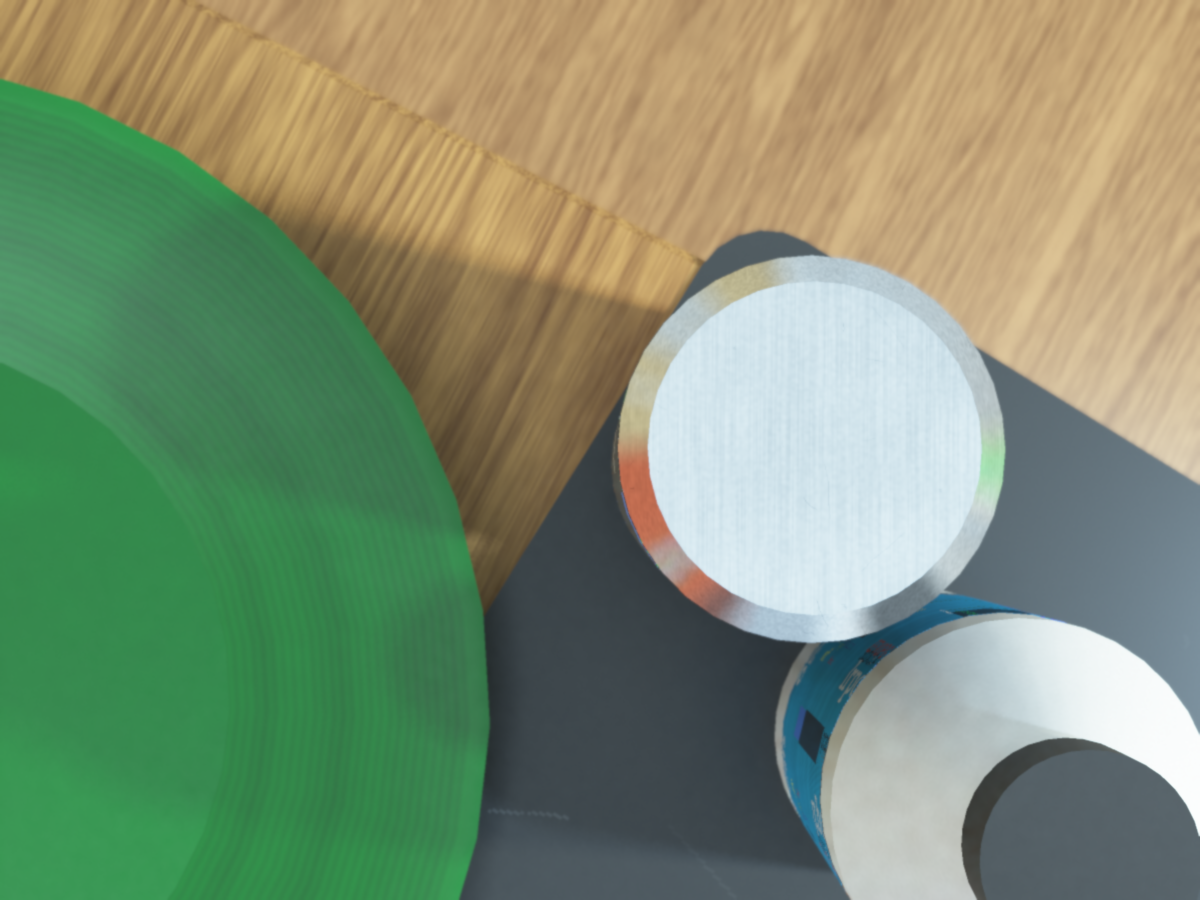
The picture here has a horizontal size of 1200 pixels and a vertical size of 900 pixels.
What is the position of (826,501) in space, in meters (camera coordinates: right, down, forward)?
(0.031, 0.007, 0.253)

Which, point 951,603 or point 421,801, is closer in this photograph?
point 951,603

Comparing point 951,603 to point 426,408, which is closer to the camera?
point 951,603

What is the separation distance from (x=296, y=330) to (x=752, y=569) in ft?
0.49

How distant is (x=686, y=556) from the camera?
0.25m

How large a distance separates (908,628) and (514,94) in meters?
0.72

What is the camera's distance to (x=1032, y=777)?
0.25 m

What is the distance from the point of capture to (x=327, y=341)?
37.0cm

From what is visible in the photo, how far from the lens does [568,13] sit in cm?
100.3

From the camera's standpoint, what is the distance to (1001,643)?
11.36 inches

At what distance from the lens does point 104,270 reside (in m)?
0.38

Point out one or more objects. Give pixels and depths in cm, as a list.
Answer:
- bottle (991,761): 26.9 cm

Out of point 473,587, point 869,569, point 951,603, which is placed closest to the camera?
point 869,569

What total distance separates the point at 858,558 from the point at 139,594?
184 millimetres

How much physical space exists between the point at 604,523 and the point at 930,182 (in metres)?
0.66

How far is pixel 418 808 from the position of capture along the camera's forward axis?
369 millimetres

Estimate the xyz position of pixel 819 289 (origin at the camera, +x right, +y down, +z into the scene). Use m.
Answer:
(0.030, -0.022, 0.254)

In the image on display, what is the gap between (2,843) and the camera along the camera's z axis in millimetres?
382
